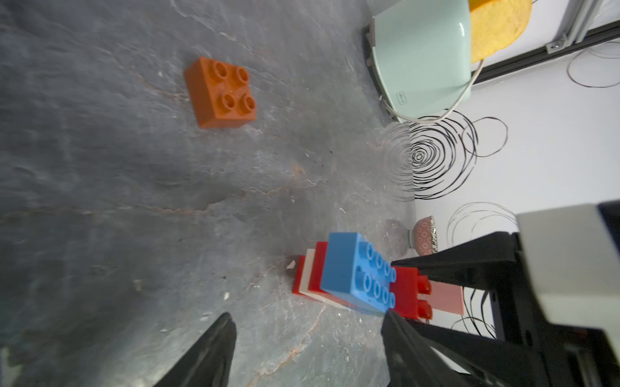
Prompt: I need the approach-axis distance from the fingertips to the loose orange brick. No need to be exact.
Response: 7 centimetres more.

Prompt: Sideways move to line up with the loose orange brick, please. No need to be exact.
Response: Around 5 centimetres left.

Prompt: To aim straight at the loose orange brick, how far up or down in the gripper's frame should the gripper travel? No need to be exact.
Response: Around 8 centimetres up, I think.

